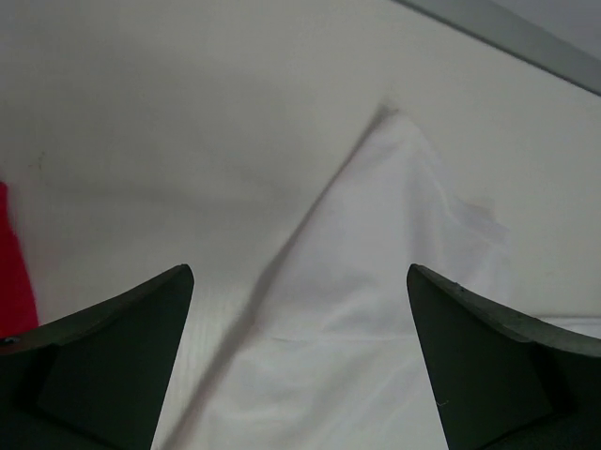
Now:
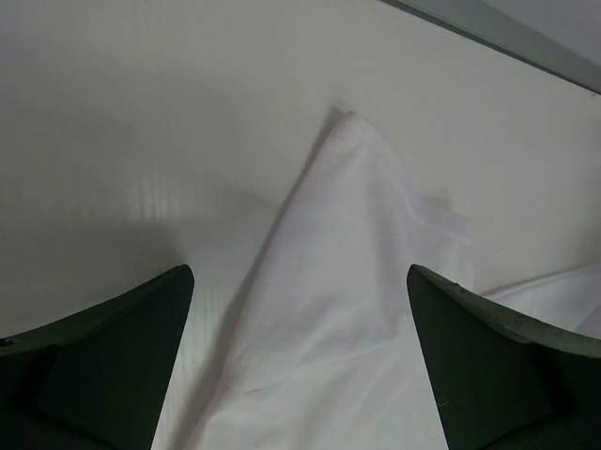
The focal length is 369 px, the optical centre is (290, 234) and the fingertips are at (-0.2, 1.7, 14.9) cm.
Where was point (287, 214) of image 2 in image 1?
[329, 193]
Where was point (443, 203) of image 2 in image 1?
[484, 212]
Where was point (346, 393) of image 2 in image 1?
[367, 374]
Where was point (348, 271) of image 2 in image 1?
[380, 256]
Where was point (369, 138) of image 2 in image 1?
[412, 135]
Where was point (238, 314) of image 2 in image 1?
[276, 271]
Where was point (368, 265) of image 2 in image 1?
[400, 254]
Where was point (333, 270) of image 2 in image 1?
[365, 252]
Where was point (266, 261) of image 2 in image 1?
[305, 230]
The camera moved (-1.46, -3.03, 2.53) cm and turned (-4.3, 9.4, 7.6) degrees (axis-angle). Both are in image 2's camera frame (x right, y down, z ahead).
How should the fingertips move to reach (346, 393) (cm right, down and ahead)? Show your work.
Match in image 1: (367, 374)
Lens distortion: small
Without the rotation = (367, 374) rotated by (4.3, -9.4, -7.6) degrees = (320, 333)
Disparity in y = 333 - 393 = -60 px
Pixels from centre = 333 - 234 = 99 px
Depth = (focal length * move down - pixels from centre * move ahead) / disparity = (369 * (-3.03) - 99 * 2.53) / (-60) = (-1118.07 - 250.47) / (-60) = -1368.54 / (-60) = 22.8 cm
Right of the camera = (x - centre x) * depth / focal length = (346 - 290) * 22.8 / 369 = 3.5 cm
Down from the camera = (y - centre y) * depth / focal length = (393 - 234) * 22.8 / 369 = 9.8 cm
From the fingertips = (right, down, depth) - fingertips = (3.5, 9.8, 22.8) - (-0.2, 1.7, 14.9) = (3.7, 8.1, 7.9) cm
Between the fingers? no
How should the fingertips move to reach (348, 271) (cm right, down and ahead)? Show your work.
Match in image 1: (380, 256)
Lens distortion: small
Without the rotation = (380, 256) rotated by (4.3, -9.4, -7.6) degrees = (318, 220)
Disparity in y = 220 - 271 = -51 px
Pixels from centre = 220 - 234 = -14 px
Depth = (focal length * move down - pixels from centre * move ahead) / disparity = (369 * (-3.03) - (-14) * 2.53) / (-51) = (-1118.07 - (-35.42)) / (-51) = -1082.65 / (-51) = 21.2 cm
Right of the camera = (x - centre x) * depth / focal length = (348 - 290) * 21.2 / 369 = 3.3 cm
Down from the camera = (y - centre y) * depth / focal length = (271 - 234) * 21.2 / 369 = 2.1 cm
From the fingertips = (right, down, depth) - fingertips = (3.3, 2.1, 21.2) - (-0.2, 1.7, 14.9) = (3.5, 0.4, 6.3) cm
Between the fingers? no
